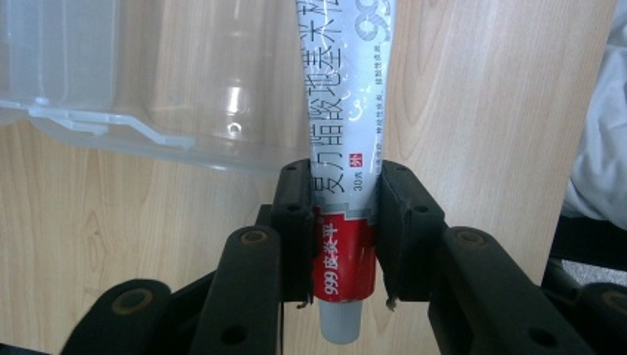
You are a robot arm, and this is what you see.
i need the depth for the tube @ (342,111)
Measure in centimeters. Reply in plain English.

The distance between the lens and the tube @ (342,111) is 8.5 centimeters.

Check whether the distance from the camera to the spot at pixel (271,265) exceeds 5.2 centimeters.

yep

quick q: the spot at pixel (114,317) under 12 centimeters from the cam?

yep

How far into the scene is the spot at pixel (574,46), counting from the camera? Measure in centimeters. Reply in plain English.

Seen from the camera, the spot at pixel (574,46) lies at a depth of 23.2 centimeters.

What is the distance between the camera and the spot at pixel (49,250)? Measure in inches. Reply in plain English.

Seen from the camera, the spot at pixel (49,250) lies at a depth of 12.5 inches.

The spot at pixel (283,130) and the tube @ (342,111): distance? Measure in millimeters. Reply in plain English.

Measured in 3D, the distance from the spot at pixel (283,130) to the tube @ (342,111) is 189 millimeters.

